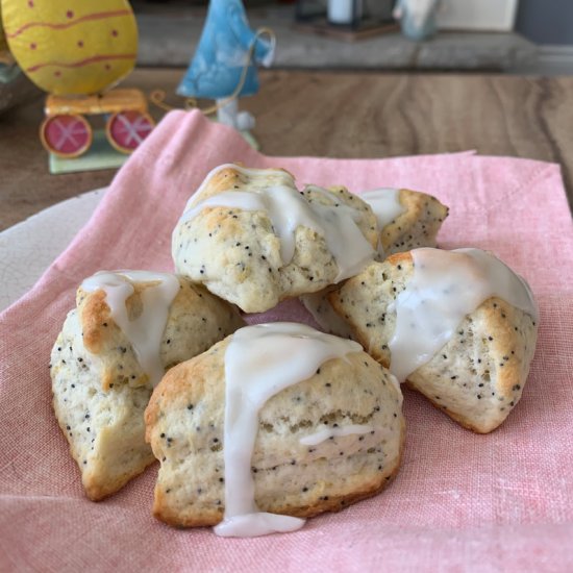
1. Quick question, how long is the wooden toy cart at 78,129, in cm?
5.0 centimeters.
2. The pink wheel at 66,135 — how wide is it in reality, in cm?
2.3 centimeters.
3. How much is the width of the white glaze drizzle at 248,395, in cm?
4.2 centimeters.
